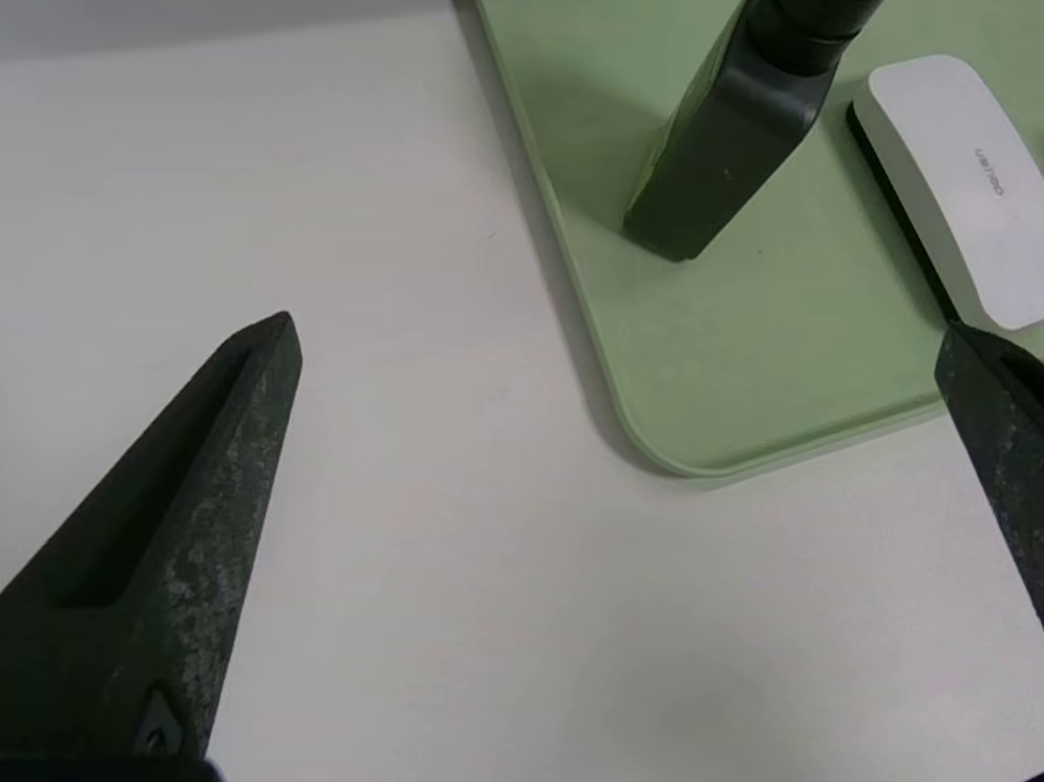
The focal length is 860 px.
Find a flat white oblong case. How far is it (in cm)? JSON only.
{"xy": [967, 184], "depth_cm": 36.0}
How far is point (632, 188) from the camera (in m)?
0.358
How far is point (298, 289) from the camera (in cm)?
31.5
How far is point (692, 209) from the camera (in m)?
0.314
